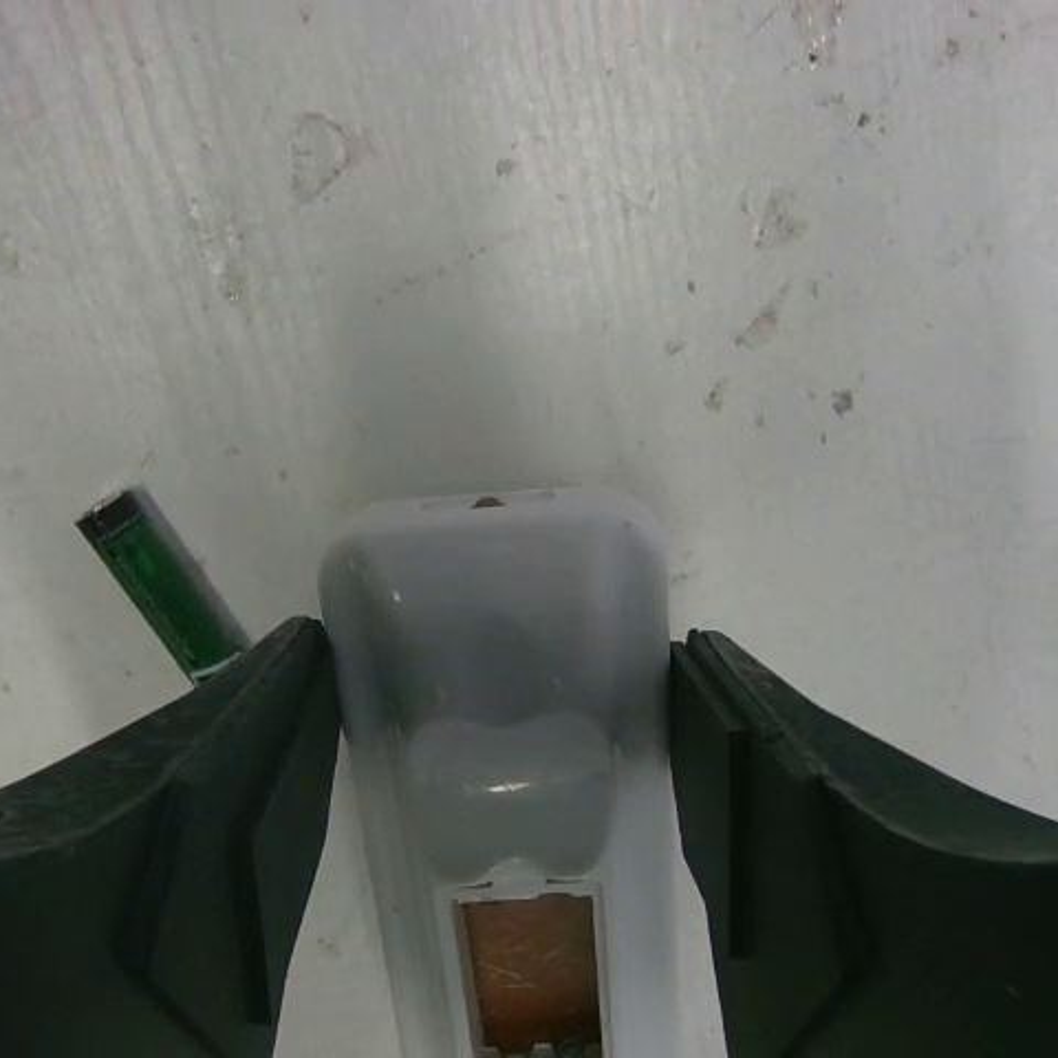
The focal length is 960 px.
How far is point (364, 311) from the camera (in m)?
0.15
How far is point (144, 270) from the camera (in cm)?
15.0
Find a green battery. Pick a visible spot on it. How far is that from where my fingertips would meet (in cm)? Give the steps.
Where the fingertips would meet: at (502, 645), depth ≈ 14.9 cm
Green battery: at (155, 571), depth ≈ 15.8 cm
Forward = object depth - fingertip depth = 15.8 - 14.9 = 0.9 cm
Right of the fingertips ≈ -5.8 cm
Down from the fingertips ≈ -1.1 cm
Straight-line distance = sqrt(forward^2 + right^2 + down^2) = sqrt(0.9^2 + (-5.8)^2 + (-1.1)^2) = 6.0 cm
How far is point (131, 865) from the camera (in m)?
0.07
